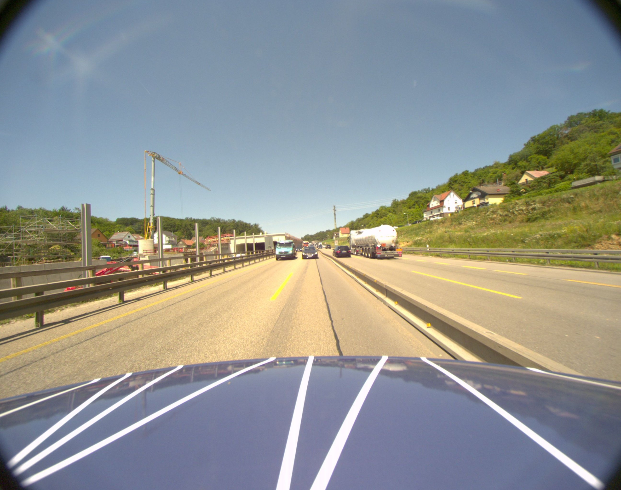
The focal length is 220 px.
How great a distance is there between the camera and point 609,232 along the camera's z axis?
547 inches

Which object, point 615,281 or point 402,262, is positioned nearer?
point 615,281

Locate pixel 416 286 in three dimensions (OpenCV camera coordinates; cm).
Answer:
(391, 145, 813)

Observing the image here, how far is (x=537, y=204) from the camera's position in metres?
34.2

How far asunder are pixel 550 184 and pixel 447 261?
59.3 meters

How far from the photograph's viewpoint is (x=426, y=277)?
10.0m

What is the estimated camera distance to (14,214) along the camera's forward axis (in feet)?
206

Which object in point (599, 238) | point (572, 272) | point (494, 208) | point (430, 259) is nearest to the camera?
point (572, 272)

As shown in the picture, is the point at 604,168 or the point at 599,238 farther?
the point at 604,168

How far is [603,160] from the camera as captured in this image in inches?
1881

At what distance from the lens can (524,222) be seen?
110ft

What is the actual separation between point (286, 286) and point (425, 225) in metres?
57.7

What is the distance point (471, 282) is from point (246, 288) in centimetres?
898

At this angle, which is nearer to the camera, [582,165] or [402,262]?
[402,262]

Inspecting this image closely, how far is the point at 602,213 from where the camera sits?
25685 millimetres

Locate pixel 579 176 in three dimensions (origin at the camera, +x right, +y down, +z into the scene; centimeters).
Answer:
(5741, -1512, 4670)

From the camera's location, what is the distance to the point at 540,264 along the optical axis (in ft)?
39.0

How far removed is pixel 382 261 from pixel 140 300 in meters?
16.9

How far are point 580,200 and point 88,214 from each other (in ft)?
166

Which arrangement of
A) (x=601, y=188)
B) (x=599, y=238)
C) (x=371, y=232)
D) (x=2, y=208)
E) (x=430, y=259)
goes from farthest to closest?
(x=2, y=208)
(x=601, y=188)
(x=371, y=232)
(x=430, y=259)
(x=599, y=238)

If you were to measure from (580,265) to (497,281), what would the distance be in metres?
6.22

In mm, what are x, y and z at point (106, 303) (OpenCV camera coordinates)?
(-6803, 1869, 7223)

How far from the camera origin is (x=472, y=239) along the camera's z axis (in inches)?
962
